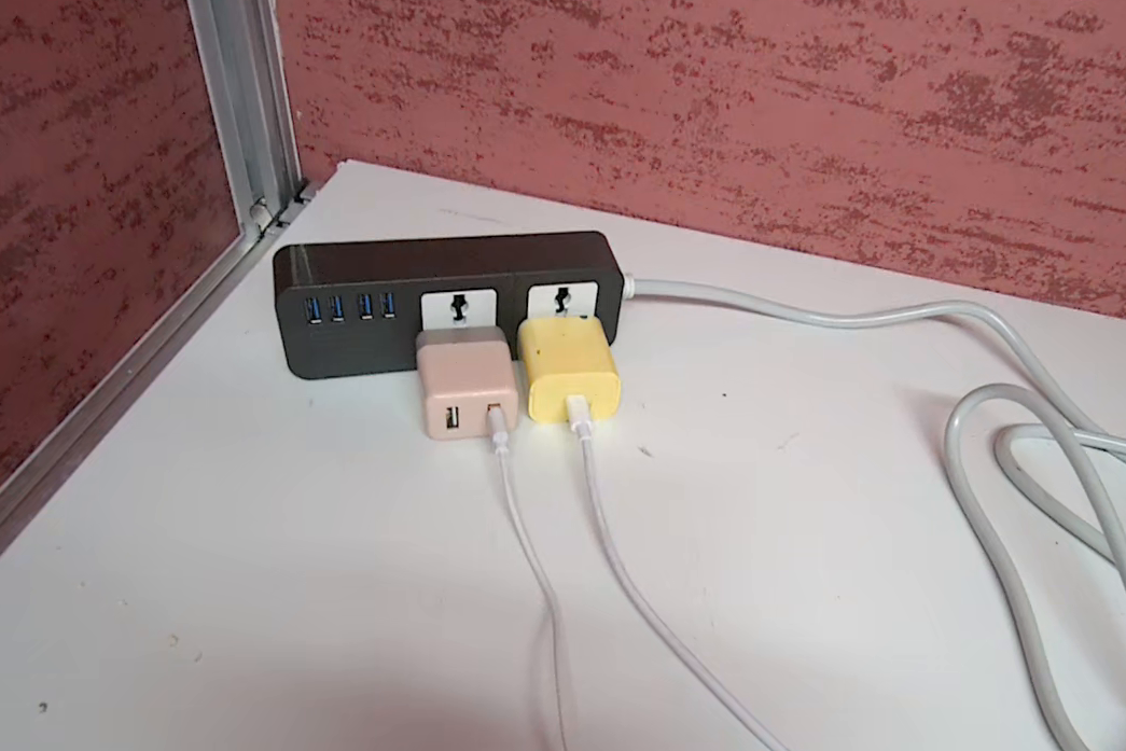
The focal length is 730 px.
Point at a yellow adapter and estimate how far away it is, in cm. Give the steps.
Location: (569, 365)
Endpoints: (525, 371), (614, 364)
Apparent span = √((614 − 525)² + (371 − 364)²) = 89 px
Real span ≈ 4.1 cm
Distance = focal length × real span / apparent span = 730 × 4.1 / 89 = 33.6 cm
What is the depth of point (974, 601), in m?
0.303
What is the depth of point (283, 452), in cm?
30.8
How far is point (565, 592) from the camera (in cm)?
28.0
